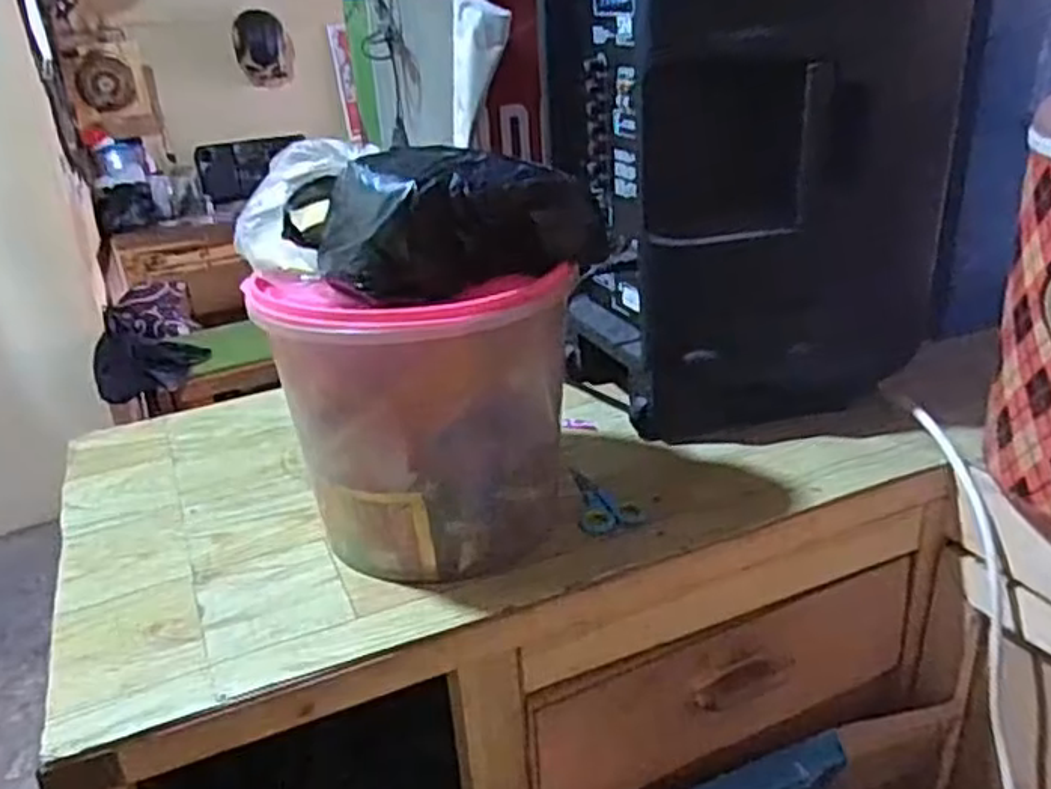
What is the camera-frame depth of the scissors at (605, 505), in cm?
79.5
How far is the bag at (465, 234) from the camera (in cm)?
64.9
